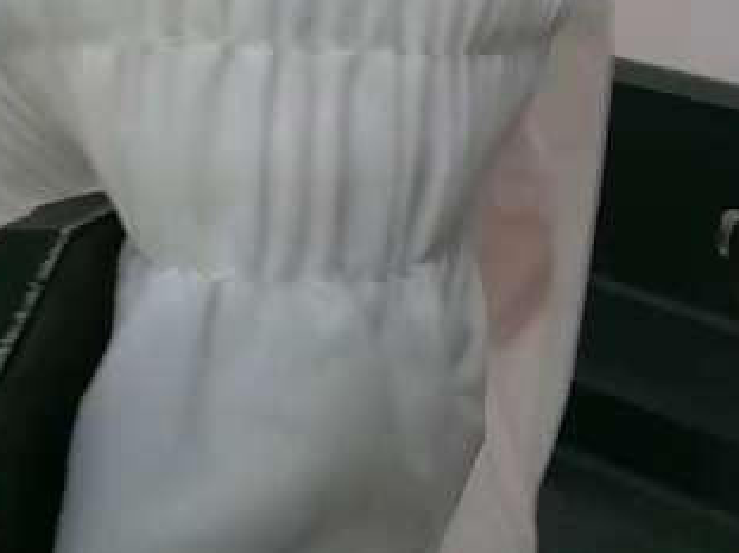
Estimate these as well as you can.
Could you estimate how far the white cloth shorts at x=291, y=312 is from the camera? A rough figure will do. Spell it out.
seventy-two millimetres

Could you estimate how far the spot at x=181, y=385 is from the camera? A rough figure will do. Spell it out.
seventy millimetres

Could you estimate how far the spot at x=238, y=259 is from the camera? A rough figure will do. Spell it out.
seventy-two millimetres

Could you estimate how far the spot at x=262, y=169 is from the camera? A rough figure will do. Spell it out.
seventy millimetres

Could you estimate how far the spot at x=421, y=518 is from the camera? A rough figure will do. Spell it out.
eighty-one millimetres

